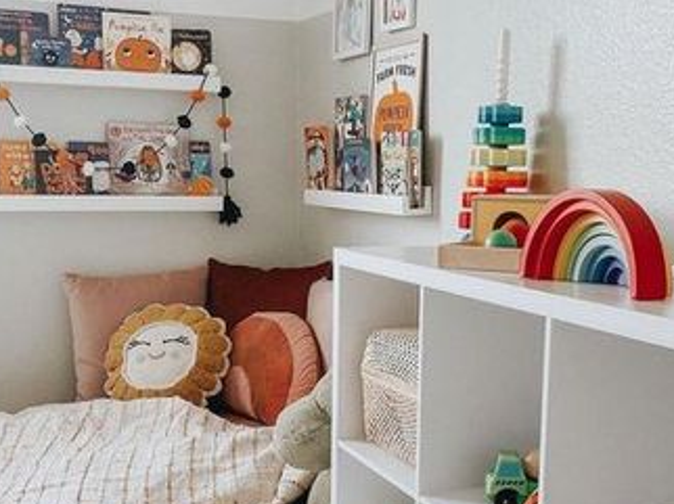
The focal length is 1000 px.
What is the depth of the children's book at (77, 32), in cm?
274.8
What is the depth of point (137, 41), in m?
2.803
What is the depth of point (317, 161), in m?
2.799
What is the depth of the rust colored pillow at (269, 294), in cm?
276.4
